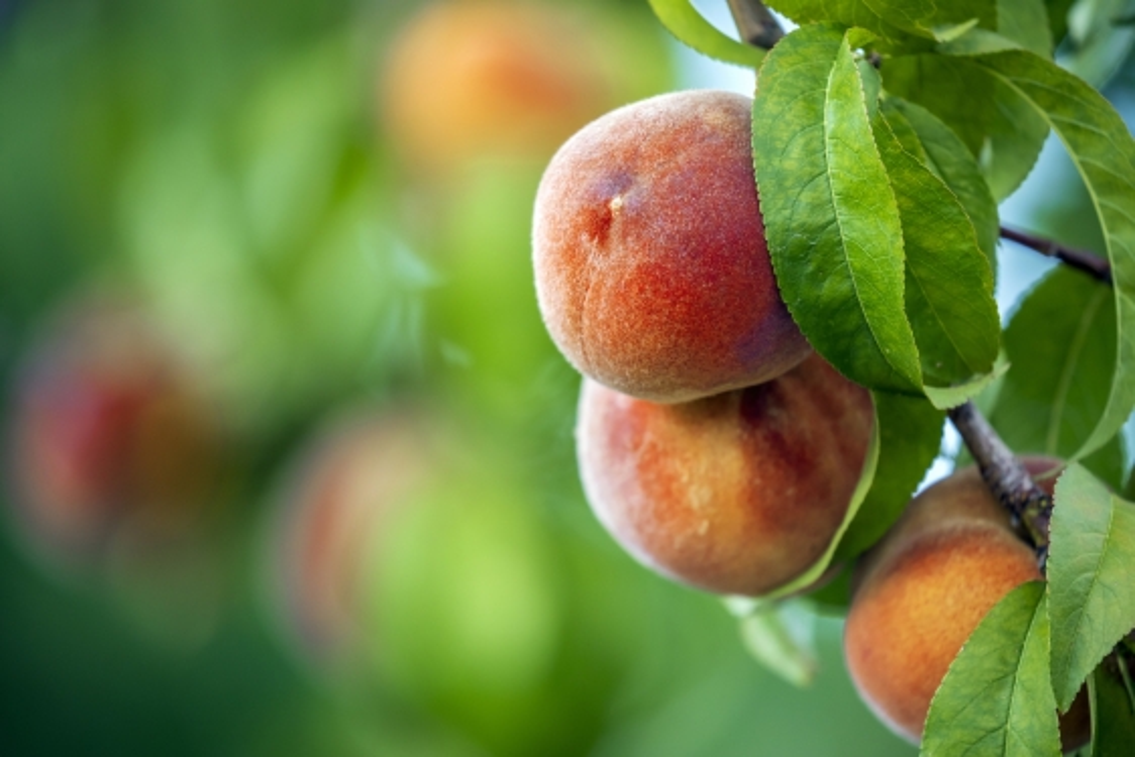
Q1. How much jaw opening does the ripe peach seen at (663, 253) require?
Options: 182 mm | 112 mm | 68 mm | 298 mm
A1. 68 mm

